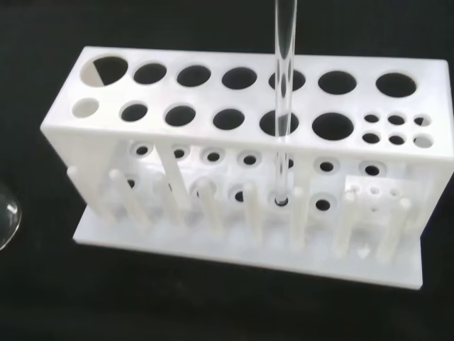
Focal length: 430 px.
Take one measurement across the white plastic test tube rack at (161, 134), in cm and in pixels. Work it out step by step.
Actual span ≈ 13.3 cm
Edges: (242, 263), (251, 54)
Span in the image = √((251 - 242)² + (263 - 54)²) = 209 px
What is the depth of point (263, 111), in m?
0.242
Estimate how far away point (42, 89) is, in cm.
40.7
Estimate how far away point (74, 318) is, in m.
0.276
